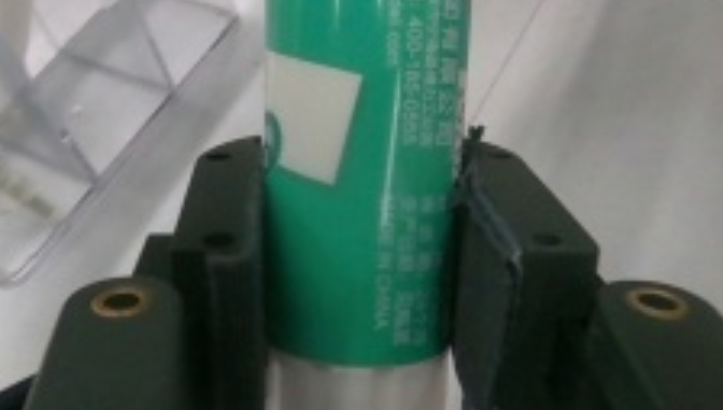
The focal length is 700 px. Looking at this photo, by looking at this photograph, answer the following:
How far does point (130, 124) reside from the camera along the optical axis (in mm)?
218

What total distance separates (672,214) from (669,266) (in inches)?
0.60

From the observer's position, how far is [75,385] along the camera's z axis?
0.062 m

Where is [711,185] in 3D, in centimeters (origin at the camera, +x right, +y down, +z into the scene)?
(8.8, -0.4, 18.6)

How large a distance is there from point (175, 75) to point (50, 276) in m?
0.078

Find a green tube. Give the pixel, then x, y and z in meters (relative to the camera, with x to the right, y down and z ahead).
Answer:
(363, 121), at (0.000, -0.011, 0.094)

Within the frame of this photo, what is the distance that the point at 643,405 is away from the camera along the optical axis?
0.067 metres

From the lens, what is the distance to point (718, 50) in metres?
0.212

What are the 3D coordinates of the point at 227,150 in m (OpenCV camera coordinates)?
(-0.021, -0.009, 0.111)

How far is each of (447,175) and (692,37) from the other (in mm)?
150

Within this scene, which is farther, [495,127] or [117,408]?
[495,127]

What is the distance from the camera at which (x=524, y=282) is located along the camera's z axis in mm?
85

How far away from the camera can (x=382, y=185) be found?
3.76 inches

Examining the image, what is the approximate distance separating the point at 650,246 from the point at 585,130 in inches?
1.55

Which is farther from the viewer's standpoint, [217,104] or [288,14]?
[217,104]

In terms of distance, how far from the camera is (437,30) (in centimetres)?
9.6

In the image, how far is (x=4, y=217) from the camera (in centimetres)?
18.3

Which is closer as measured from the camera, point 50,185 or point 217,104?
point 50,185
